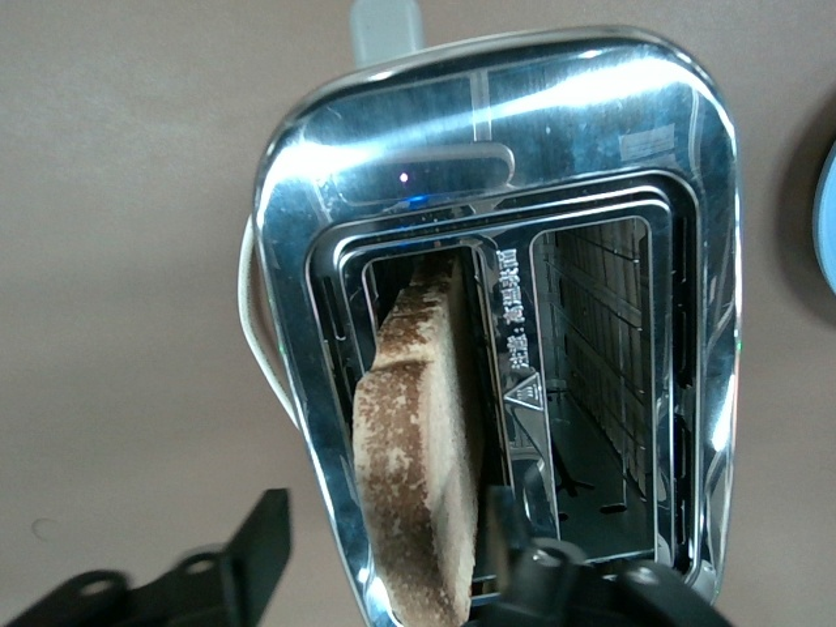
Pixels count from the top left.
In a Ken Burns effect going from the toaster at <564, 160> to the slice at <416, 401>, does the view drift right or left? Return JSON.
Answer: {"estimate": "left"}
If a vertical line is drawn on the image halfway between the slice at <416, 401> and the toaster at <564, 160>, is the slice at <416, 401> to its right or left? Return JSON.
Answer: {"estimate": "left"}
